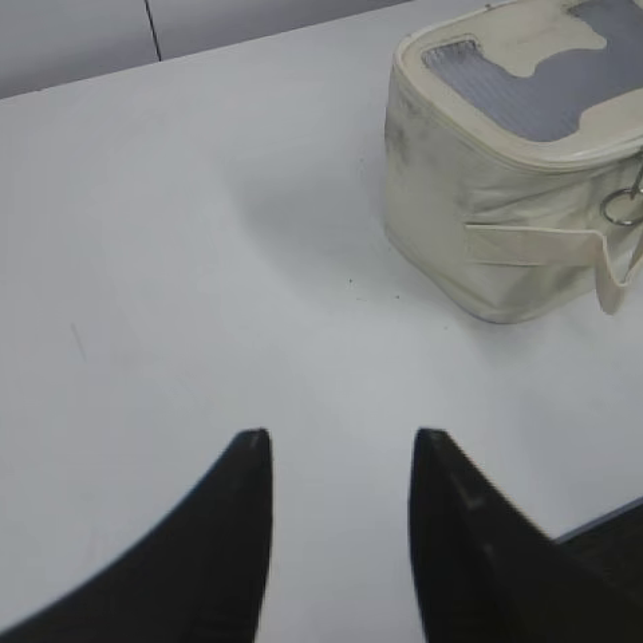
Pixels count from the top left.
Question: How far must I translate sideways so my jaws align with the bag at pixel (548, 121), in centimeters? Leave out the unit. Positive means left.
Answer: -11.3

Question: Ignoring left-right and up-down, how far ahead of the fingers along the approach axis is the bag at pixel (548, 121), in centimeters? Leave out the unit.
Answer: 26.0

